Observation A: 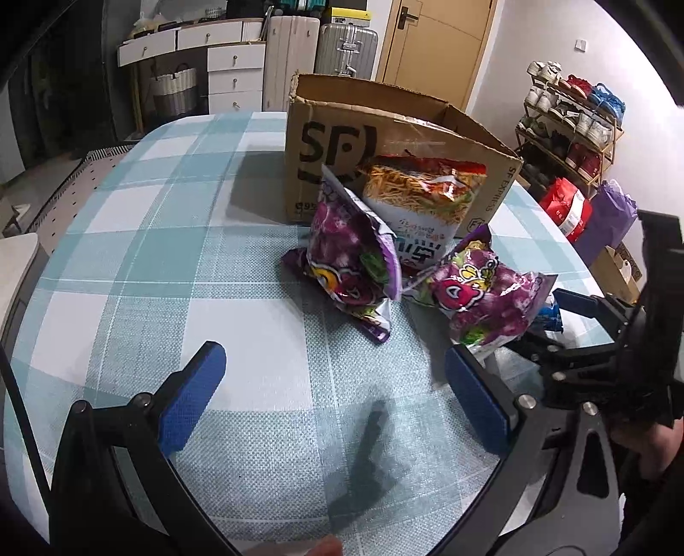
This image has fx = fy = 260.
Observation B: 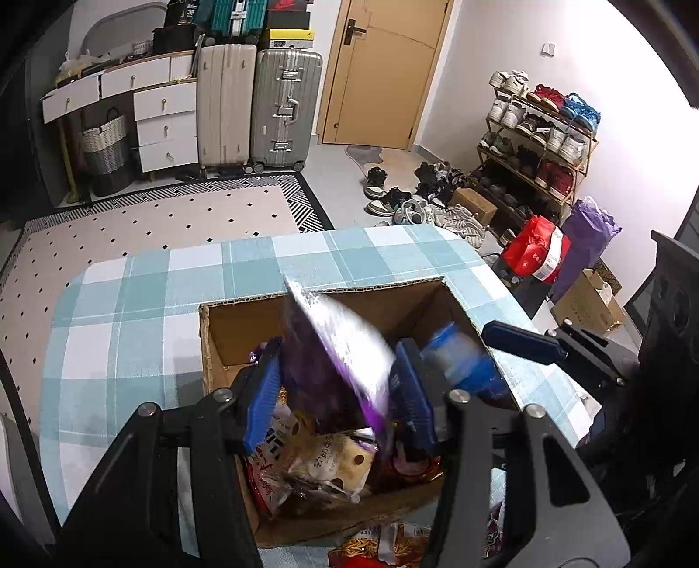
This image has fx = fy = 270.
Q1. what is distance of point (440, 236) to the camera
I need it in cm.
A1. I'd estimate 56.8 cm.

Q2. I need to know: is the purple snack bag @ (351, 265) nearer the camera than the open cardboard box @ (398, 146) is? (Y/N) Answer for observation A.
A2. Y

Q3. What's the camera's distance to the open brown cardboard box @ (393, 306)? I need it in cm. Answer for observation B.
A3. Its depth is about 25.8 cm.

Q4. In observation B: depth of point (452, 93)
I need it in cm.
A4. Its depth is about 233.7 cm.

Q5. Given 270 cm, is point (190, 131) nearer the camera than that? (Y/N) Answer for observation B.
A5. Y

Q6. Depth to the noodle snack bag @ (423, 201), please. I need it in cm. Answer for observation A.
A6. I'd say 16.6 cm.

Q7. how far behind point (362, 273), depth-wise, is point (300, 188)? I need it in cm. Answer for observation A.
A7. 5.7 cm.

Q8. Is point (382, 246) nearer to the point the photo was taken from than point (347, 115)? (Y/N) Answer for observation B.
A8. Y

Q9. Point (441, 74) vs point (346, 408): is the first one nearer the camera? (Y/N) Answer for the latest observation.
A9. N

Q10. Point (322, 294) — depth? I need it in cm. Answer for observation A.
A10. 20.3 cm or so.

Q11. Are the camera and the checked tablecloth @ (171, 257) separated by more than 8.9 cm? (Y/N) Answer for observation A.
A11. Y

